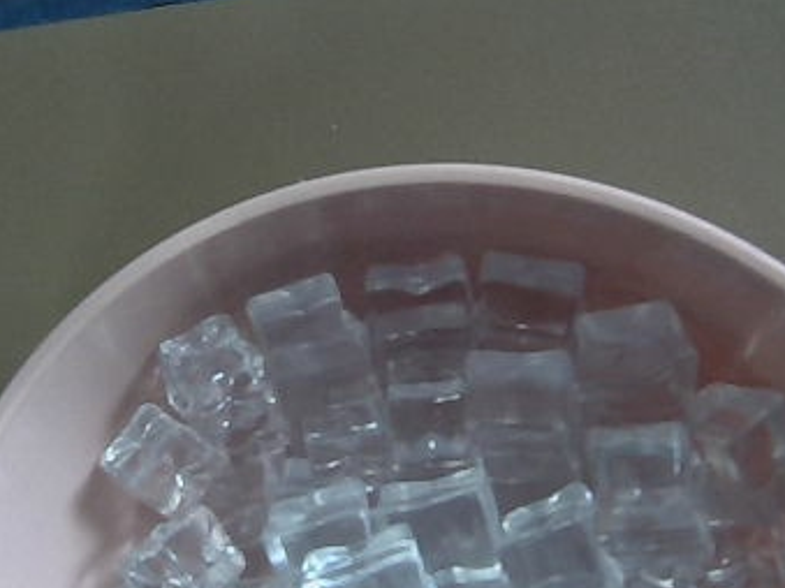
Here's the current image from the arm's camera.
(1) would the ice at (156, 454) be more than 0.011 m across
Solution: yes
